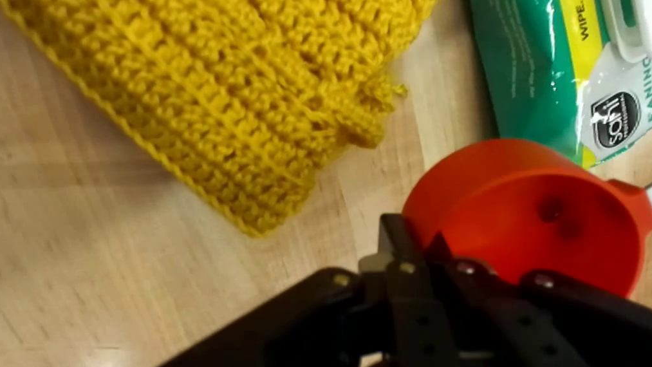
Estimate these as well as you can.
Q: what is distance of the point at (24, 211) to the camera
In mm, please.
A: Roughly 217 millimeters.
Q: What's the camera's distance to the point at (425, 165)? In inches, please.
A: The camera is 11.1 inches from the point at (425, 165).
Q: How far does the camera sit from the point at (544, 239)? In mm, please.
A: That's 189 millimeters.
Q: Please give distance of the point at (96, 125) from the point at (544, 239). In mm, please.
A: They're about 201 millimeters apart.
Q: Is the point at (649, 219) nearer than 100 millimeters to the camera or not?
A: no
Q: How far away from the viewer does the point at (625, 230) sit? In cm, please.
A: Somewhere near 16.1 centimeters.
